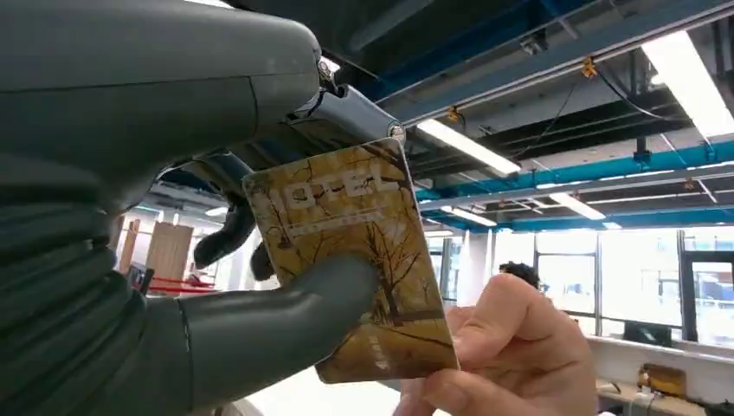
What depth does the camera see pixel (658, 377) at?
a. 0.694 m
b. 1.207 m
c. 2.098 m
c
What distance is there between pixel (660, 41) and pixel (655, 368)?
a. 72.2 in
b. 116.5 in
a
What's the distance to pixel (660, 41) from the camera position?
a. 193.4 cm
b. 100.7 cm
a
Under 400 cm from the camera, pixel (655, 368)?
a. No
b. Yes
b
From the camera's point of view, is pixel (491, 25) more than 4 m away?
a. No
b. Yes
a
